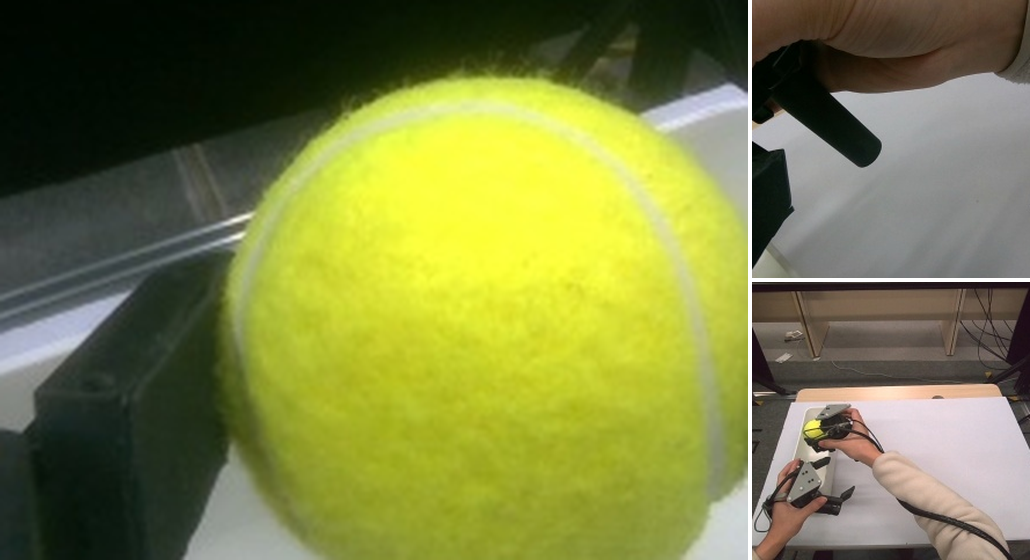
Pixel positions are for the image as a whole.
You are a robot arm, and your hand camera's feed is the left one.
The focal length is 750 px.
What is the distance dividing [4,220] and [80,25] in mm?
449

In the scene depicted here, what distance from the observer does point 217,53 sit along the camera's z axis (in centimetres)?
109.8

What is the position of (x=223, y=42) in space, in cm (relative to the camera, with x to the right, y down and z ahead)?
(-21.8, -34.8, 108.7)

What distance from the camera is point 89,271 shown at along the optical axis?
1.214 meters

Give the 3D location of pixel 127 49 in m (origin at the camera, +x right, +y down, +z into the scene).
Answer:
(-0.343, -0.324, 1.049)

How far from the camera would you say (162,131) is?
3.863ft

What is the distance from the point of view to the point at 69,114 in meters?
1.101

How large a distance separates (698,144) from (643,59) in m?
1.337

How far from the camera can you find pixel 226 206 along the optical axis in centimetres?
129.7

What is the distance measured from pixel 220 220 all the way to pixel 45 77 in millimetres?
351

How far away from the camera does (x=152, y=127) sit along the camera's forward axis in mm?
1167

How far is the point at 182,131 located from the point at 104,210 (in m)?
0.228

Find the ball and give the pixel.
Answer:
[493,353]

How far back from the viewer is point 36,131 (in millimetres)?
1102

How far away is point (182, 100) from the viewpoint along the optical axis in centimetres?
114.7
